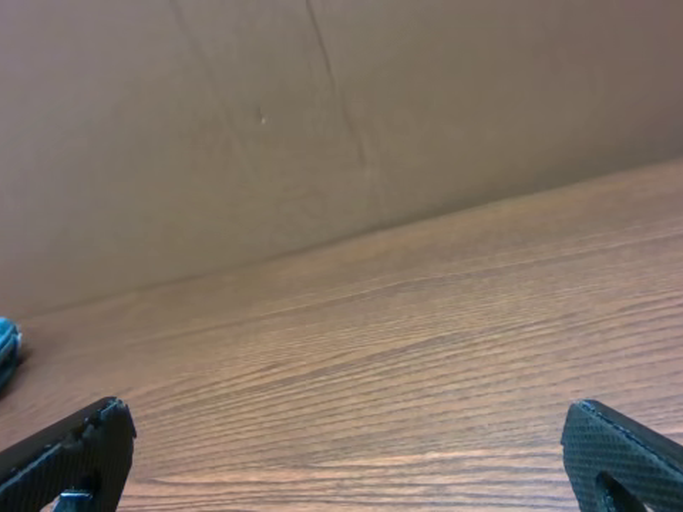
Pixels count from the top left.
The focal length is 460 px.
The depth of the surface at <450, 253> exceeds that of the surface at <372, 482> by 0.23 m.
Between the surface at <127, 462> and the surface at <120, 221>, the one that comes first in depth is the surface at <127, 462>.
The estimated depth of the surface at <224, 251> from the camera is 0.70 m.
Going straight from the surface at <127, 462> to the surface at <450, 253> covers 0.46 m.
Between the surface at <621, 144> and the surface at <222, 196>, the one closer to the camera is the surface at <621, 144>.
